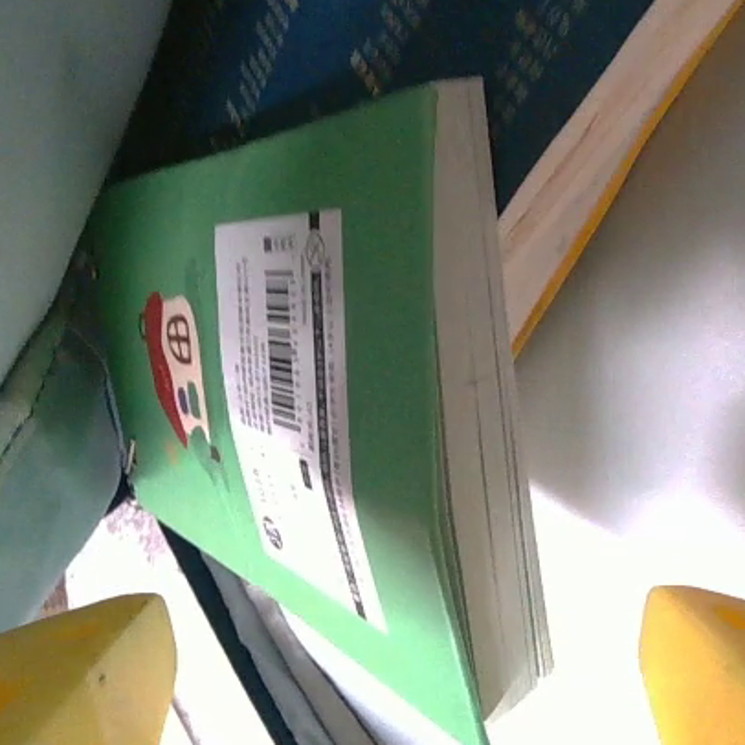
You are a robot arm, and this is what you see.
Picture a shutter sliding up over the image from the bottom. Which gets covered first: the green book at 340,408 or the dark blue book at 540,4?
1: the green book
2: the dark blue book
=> 1
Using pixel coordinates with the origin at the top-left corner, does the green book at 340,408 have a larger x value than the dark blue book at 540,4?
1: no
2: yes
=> 1
